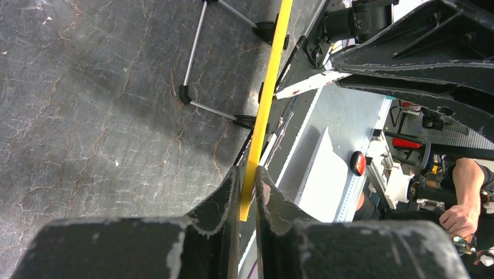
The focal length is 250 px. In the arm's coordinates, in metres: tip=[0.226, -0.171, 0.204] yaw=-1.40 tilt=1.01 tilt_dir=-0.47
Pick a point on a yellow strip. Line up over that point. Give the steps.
Yellow strip: at (278, 43)
Going straight down, the gripper lands at: (129, 140)
Error right in the picture ≈ 0.017 m
Error up in the picture ≈ 0.074 m
Picture right, in the arm's axes = (cos(yaw), sin(yaw)) = (cos(-1.40), sin(-1.40)) = (0.170, -0.985)
Picture up, in the arm's axes = (-sin(yaw), cos(yaw)) = (0.985, 0.170)
Move = error right × picture right + error up × picture up = 0.017 × (0.170, -0.985) + 0.074 × (0.985, 0.170) = (0.076, -0.004) m
Target = tip + move = (0.226, -0.171) + (0.076, -0.004) = (0.302, -0.175) m
Distance to move = √(0.076² + (-0.004)²) = 0.076 m
Lined up before moving (within 0.02 m)? 0.076 ≥ 0.02, so no
